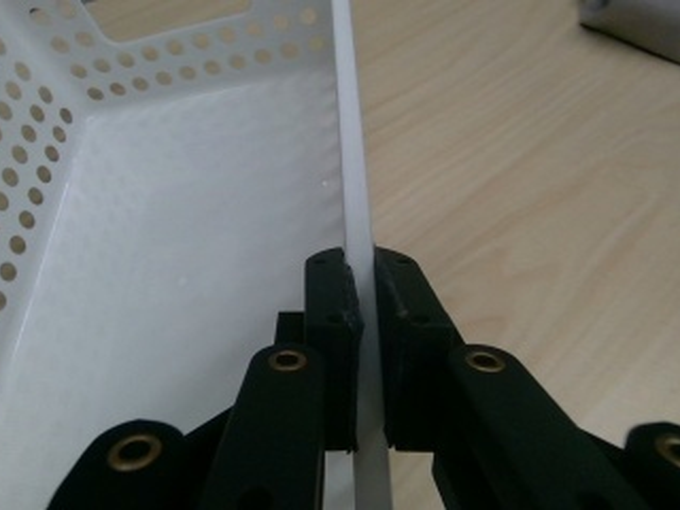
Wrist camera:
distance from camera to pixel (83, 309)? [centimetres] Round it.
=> Roughly 19 centimetres.
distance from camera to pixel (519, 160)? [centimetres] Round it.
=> Roughly 26 centimetres.
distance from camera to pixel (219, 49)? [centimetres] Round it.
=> Roughly 24 centimetres.
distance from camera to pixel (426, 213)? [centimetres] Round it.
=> Roughly 23 centimetres.
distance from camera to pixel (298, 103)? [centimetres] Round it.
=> Roughly 24 centimetres.
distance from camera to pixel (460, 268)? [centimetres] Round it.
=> Roughly 22 centimetres.
